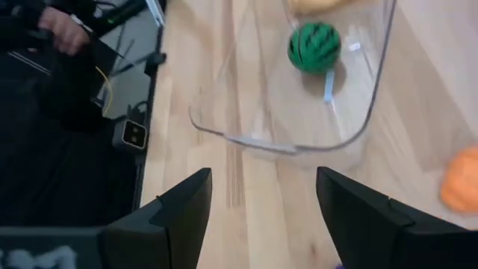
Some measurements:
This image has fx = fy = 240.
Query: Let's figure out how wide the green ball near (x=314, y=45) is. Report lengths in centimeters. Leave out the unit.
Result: 5.8
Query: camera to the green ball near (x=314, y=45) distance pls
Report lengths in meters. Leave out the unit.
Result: 0.275
